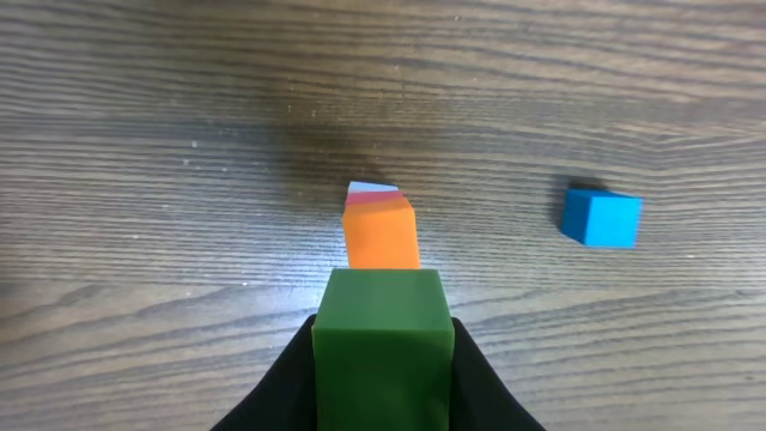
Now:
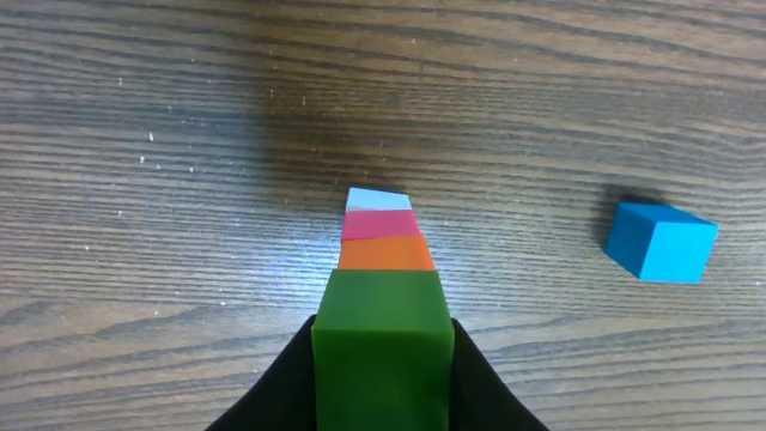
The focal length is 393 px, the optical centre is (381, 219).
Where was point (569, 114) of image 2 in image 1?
[519, 119]
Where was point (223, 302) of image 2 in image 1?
[245, 282]
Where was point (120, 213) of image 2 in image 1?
[165, 207]
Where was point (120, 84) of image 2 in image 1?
[173, 104]
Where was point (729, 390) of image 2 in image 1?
[683, 356]
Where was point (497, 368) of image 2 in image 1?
[480, 339]
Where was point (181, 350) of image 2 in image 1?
[207, 328]
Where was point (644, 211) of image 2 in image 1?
[586, 193]
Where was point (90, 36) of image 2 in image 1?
[153, 69]
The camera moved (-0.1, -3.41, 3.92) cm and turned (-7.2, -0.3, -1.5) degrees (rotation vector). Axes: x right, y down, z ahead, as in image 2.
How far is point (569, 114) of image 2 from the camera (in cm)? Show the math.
Same point in image 1: (519, 119)
Lens distortion: small
With the camera's turn undone = (519, 119) rotated by (7.2, 0.3, 1.5) degrees = (530, 68)
Parallax in y = 68 - 114 = -46 px
Pixels from centre = 68 - 219 = -151 px
Depth = (focal length * move down - pixels from centre * move ahead) / parallax = (393 * (-3.41) - (-151) * 3.92) / (-46) = (-1340.13 - (-591.92)) / (-46) = -748.21 / (-46) = 16.3 cm
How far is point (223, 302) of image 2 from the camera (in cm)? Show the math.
Same point in image 1: (245, 282)
Lens distortion: small
With the camera's turn undone = (245, 282) rotated by (7.2, 0.3, 1.5) degrees = (248, 229)
Parallax in y = 229 - 302 = -73 px
Pixels from centre = 229 - 219 = 10 px
Depth = (focal length * move down - pixels from centre * move ahead) / parallax = (393 * (-3.41) - 10 * 3.92) / (-73) = (-1340.13 - 39.2) / (-73) = -1379.33 / (-73) = 18.9 cm
